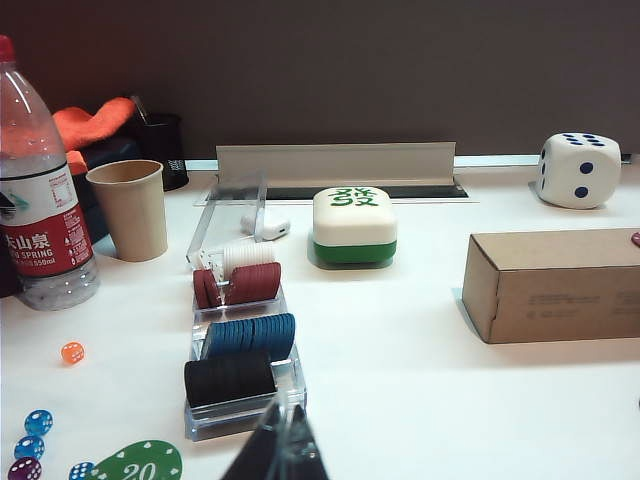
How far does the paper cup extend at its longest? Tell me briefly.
About 109mm, I think.
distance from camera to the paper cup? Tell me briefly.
463mm from the camera.
